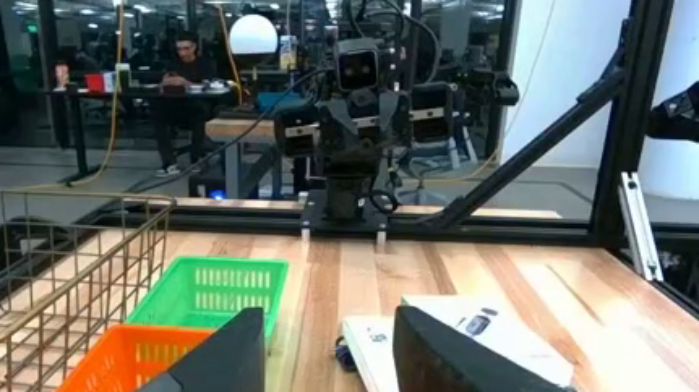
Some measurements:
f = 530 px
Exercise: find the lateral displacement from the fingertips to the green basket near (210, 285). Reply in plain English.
The left/right gap between the gripper fingers and the green basket near (210, 285) measures 9 cm to the left.
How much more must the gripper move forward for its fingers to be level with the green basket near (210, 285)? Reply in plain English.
The along-axis distance from the fingertips to the green basket near (210, 285) works out to 38 cm.
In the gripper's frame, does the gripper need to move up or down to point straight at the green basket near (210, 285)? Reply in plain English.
For pointing at the green basket near (210, 285), the required vertical shift in the gripper's own frame is down.
